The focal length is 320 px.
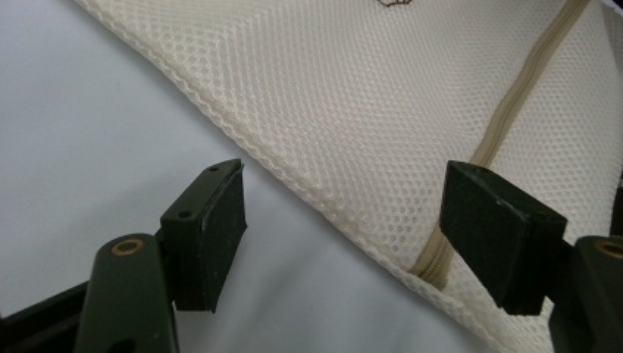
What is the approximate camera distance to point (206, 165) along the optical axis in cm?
12.2

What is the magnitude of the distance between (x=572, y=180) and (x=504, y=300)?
0.486ft

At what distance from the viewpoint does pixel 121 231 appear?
10.7 centimetres

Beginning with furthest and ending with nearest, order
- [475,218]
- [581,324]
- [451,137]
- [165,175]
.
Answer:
[451,137]
[165,175]
[475,218]
[581,324]

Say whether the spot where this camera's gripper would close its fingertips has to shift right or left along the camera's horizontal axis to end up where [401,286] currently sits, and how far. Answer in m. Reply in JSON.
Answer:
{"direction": "right", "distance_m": 0.028}

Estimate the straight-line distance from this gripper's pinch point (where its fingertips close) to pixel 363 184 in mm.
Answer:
28

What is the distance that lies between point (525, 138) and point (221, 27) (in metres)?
0.17

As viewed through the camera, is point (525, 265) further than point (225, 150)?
No

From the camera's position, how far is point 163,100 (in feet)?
0.41

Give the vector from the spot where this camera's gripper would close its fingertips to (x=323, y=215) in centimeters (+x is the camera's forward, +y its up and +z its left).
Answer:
(1.7, -1.4, 0.5)

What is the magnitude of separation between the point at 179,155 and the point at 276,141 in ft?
0.12

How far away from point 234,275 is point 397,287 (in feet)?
0.22

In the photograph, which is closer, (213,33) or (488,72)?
(213,33)

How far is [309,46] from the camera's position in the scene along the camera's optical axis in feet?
0.50

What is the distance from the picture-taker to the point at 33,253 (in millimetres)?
98

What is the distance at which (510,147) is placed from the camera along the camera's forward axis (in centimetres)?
17.7

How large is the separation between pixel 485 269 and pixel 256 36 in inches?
5.05

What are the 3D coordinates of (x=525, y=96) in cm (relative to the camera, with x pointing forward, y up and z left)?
(19.2, 4.9, -12.9)

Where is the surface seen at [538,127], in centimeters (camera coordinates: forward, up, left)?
(18.6, 2.9, -13.4)

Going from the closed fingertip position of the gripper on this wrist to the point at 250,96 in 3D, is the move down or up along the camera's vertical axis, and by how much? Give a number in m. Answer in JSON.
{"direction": "up", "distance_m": 0.036}

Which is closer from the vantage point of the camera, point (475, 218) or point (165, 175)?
point (475, 218)

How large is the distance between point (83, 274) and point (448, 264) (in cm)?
13.5

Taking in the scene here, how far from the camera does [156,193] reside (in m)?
0.11

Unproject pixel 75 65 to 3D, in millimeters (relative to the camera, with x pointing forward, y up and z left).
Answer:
(117, 41, 87)

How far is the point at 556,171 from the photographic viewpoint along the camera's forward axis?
0.18 m

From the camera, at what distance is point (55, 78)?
11.3cm

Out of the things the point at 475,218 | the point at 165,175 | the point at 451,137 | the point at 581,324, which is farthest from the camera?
the point at 451,137
